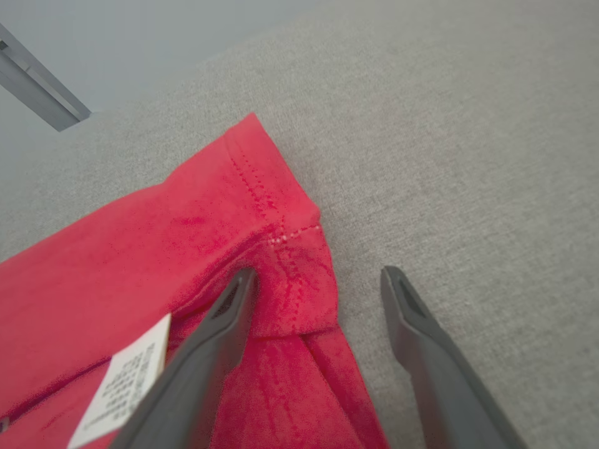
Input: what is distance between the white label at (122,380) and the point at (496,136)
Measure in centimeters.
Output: Close to 15.9cm.
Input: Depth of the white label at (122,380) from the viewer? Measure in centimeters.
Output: Around 8.3cm.
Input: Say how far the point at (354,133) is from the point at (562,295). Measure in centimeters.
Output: That's roughly 10.5cm.
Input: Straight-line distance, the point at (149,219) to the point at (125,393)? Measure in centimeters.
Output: Just about 7.9cm.
